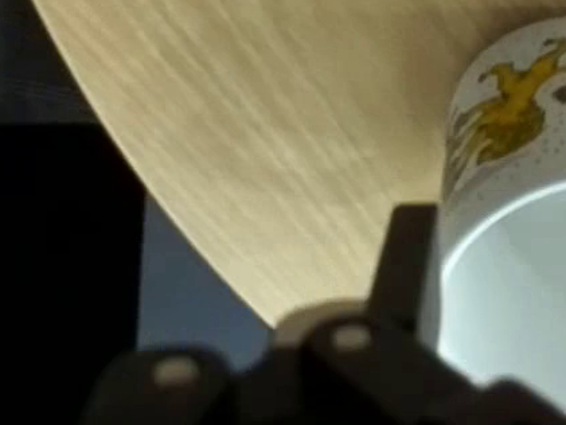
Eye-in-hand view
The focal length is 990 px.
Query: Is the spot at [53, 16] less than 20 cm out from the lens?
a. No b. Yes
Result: a.
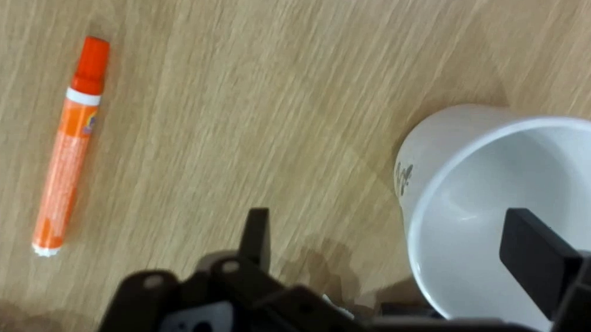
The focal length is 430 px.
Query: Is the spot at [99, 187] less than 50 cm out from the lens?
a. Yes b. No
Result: a.
